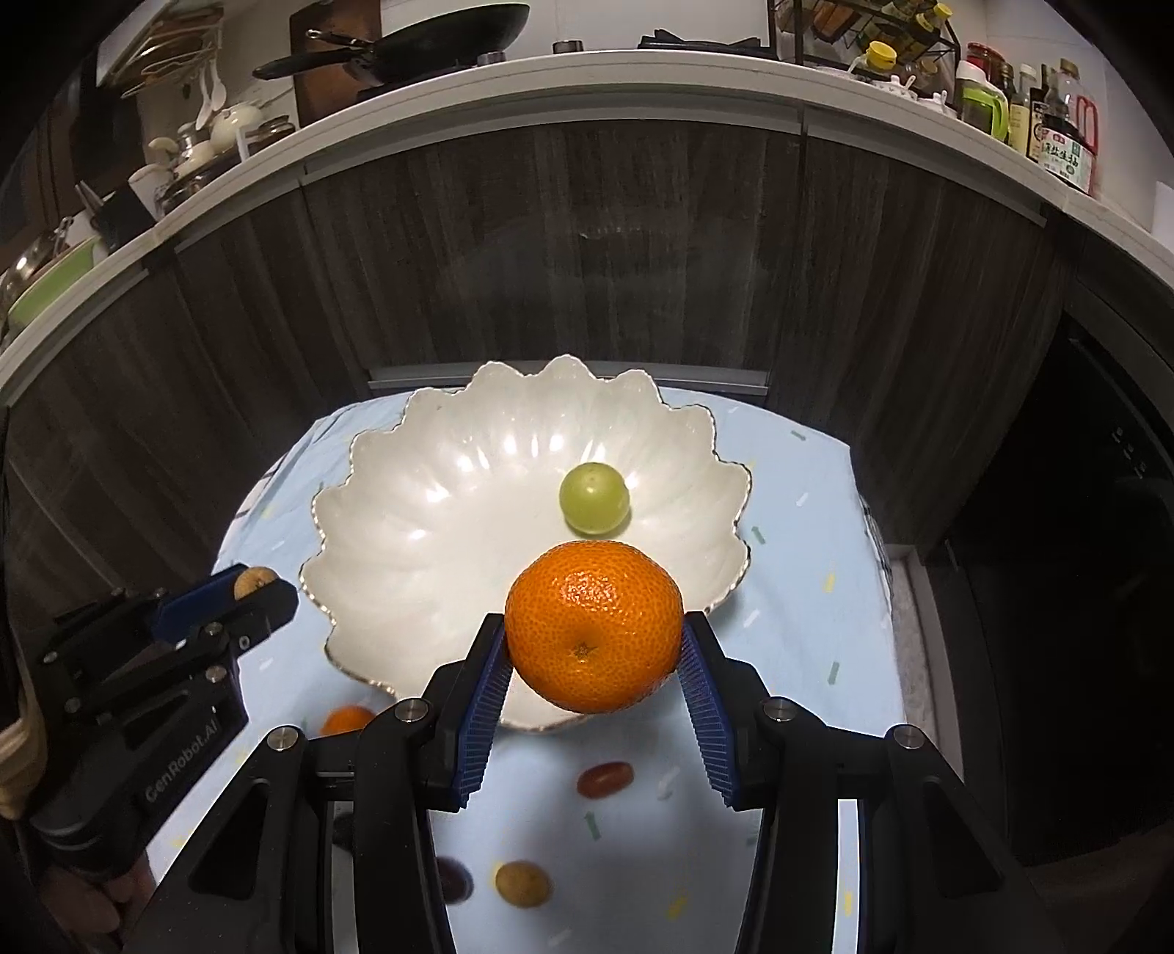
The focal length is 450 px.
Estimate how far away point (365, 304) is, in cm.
52.4
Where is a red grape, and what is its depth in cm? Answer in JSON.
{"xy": [604, 778], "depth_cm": 20.6}
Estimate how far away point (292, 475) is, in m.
0.38
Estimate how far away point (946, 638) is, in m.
0.59
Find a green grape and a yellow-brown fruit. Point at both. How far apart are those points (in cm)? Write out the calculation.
Green grape: pixel (594, 496), depth ≈ 29.4 cm
Yellow-brown fruit: pixel (522, 883), depth ≈ 16.2 cm
Gap across the image ≈ 19.3 cm
Depth gap = 29.4 − 16.2 = 13.2 cm
Straight-line distance = √(gap across the image² + depth gap²) = √(19.3² + 13.2²) = 23.4 cm
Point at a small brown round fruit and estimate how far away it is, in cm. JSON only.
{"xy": [254, 582], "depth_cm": 14.2}
